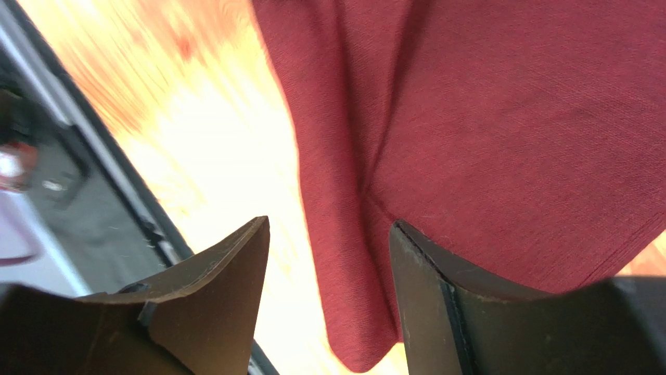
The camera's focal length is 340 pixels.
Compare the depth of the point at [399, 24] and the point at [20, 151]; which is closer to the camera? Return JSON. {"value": "point at [399, 24]"}
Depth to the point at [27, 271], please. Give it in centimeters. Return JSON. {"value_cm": 39.0}
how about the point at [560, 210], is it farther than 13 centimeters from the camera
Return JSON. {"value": true}
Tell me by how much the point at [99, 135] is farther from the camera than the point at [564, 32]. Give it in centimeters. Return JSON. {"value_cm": 14.2}
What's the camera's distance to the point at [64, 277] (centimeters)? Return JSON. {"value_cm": 36.4}
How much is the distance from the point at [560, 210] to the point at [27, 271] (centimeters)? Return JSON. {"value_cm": 53.1}
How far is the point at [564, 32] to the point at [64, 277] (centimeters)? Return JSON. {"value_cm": 48.7}
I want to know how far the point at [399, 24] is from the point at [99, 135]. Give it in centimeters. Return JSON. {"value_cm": 28.4}
